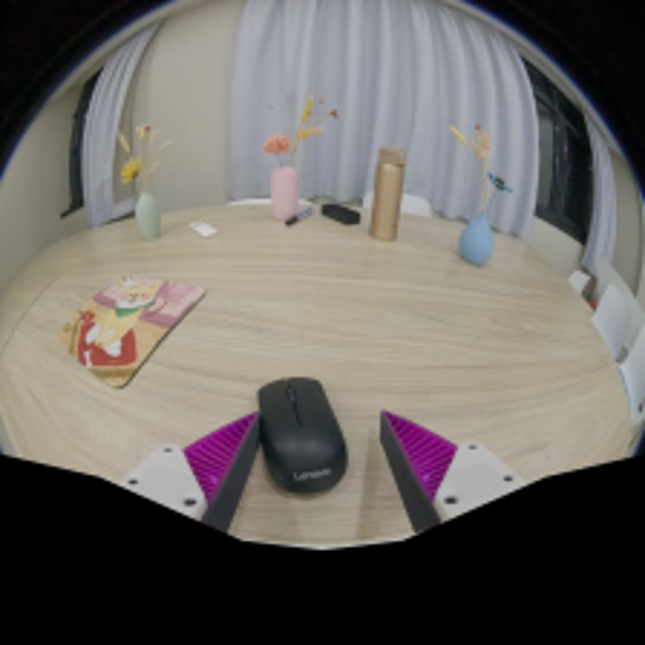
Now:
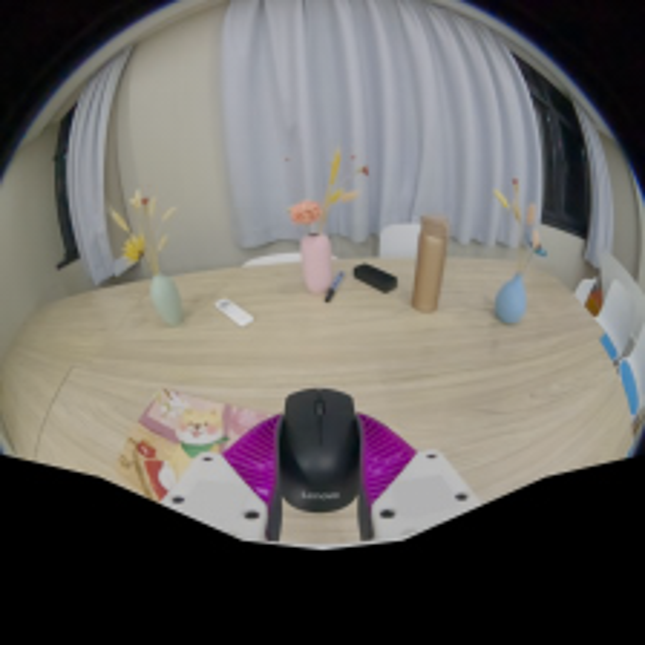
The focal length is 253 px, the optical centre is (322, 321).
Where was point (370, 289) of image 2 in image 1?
[334, 222]
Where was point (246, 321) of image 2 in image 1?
[210, 233]
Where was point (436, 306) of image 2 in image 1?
[394, 237]
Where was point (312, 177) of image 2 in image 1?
hidden
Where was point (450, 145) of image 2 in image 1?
[443, 125]
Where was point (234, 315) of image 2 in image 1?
[202, 230]
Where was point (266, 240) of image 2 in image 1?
[255, 194]
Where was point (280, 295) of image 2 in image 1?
[248, 220]
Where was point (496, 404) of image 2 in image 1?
[444, 314]
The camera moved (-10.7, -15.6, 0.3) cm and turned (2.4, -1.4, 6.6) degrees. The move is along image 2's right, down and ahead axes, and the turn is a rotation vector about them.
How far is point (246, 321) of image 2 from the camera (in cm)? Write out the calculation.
In image 1: (210, 233)
Lens distortion: too large to triangulate
Depth by eye ≈ 54.5 cm
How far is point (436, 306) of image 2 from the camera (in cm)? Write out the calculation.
In image 1: (394, 237)
Lens distortion: too large to triangulate
Depth by eye ≈ 54.3 cm
